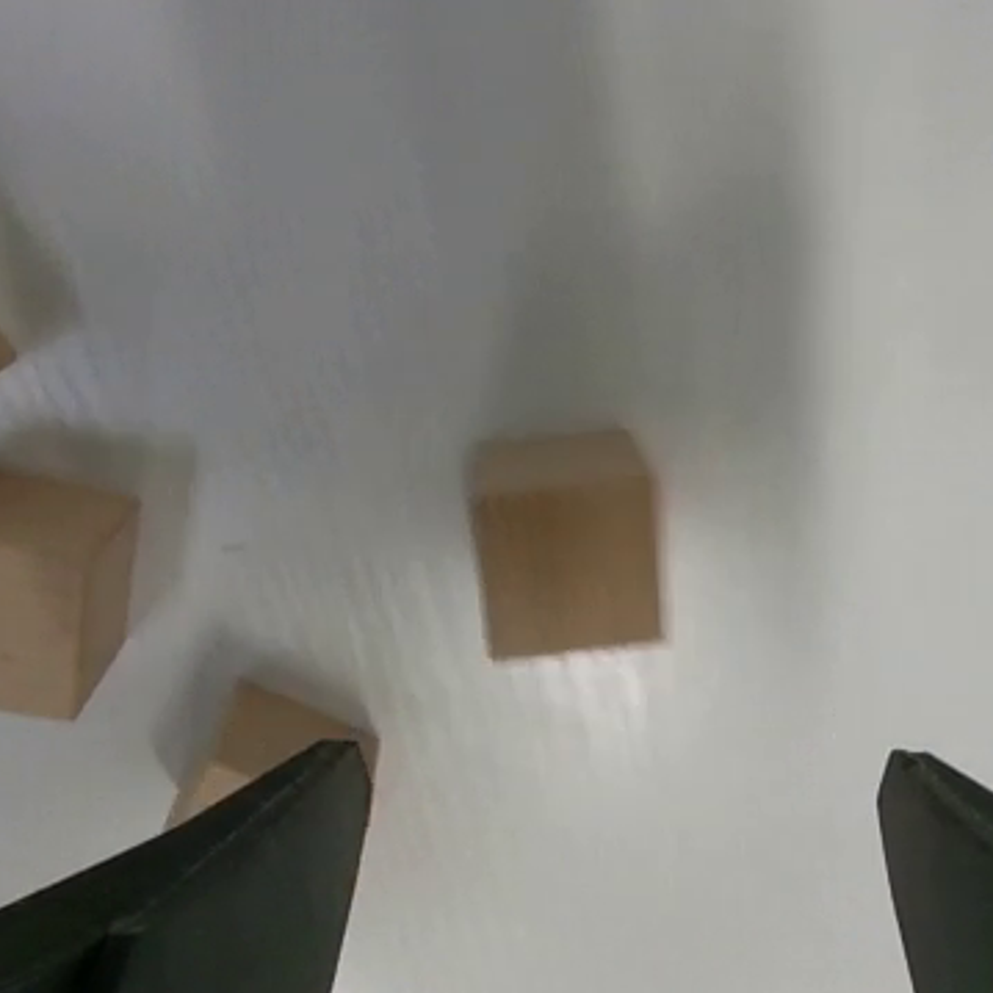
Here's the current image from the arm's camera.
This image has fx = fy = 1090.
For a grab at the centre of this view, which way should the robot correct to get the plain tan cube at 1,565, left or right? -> Left
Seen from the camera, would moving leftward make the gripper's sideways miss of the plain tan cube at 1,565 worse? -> No
